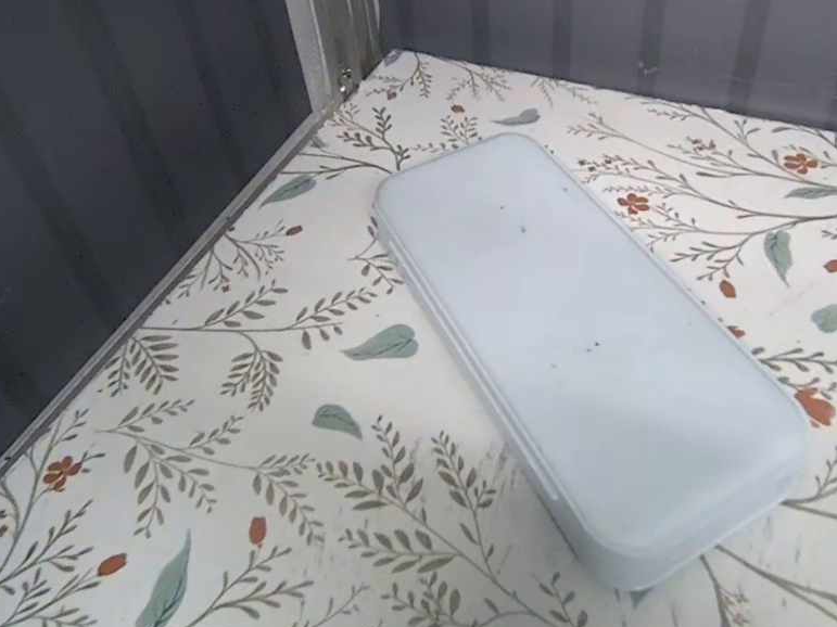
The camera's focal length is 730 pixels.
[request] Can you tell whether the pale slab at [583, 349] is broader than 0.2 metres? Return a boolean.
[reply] false
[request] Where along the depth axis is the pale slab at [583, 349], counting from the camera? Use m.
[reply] 0.272 metres
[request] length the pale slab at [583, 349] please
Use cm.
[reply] 19.8 centimetres
